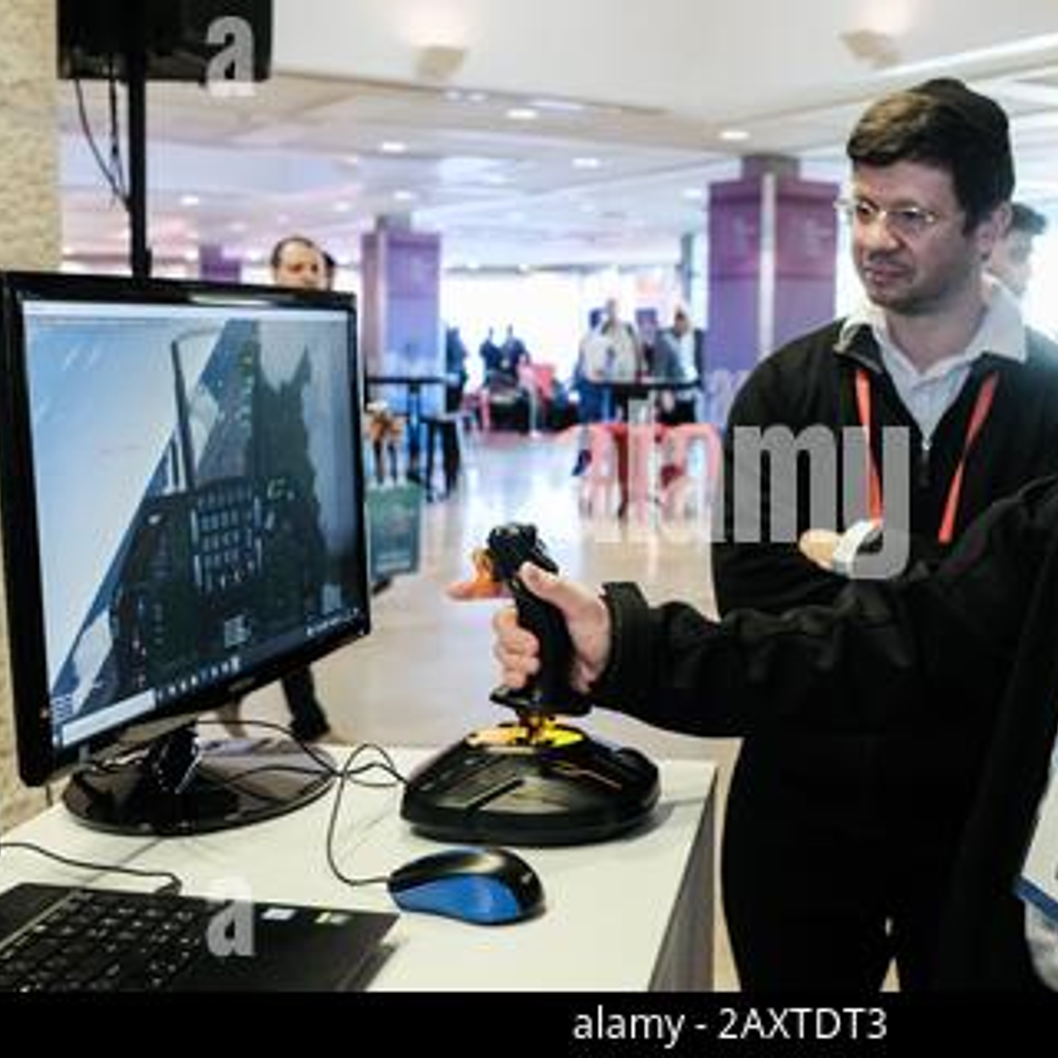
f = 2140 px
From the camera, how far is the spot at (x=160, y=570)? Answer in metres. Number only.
1.684
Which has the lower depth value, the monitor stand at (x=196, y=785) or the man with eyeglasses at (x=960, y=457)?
monitor stand
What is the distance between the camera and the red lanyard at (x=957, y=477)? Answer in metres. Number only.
2.117
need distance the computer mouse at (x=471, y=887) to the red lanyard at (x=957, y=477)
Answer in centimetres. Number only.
73.8
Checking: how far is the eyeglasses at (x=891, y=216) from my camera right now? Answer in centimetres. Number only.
215.7
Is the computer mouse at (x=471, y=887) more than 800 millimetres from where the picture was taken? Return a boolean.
True
